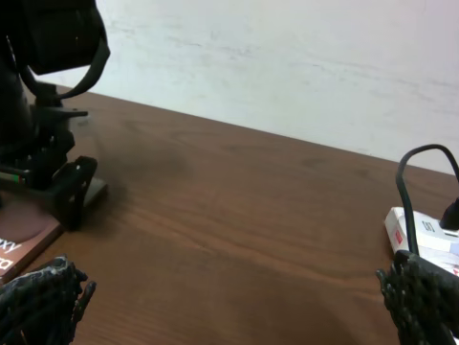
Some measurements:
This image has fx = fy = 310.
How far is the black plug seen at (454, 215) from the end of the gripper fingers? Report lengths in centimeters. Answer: 31.2 cm
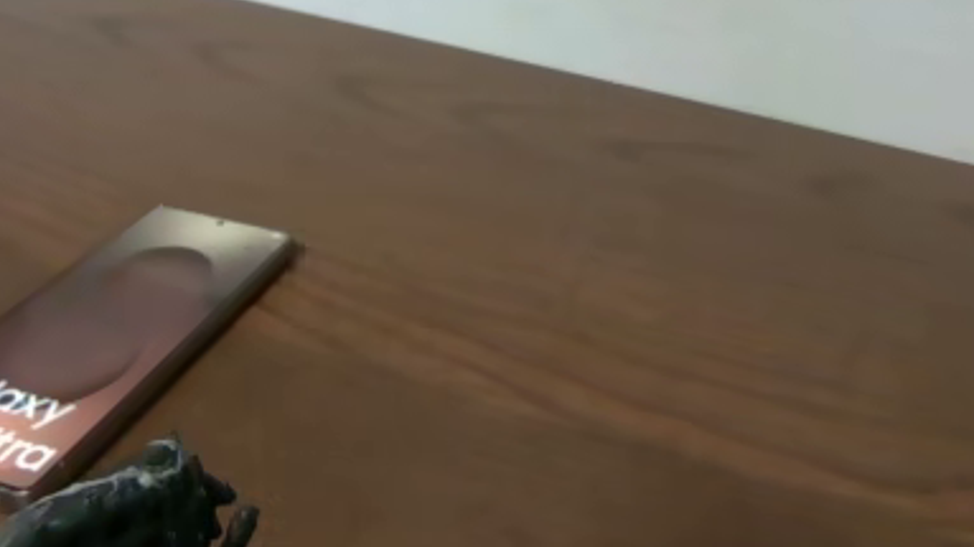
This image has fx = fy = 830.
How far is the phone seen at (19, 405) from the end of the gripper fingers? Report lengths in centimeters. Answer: 27.6 cm
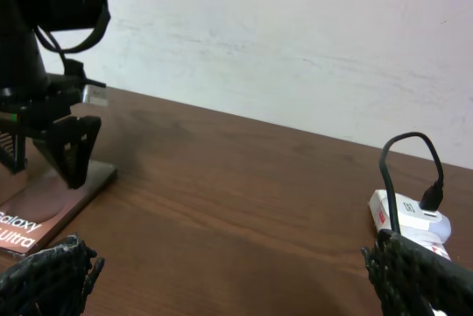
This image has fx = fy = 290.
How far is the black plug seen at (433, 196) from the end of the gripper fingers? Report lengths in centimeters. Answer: 31.4 cm
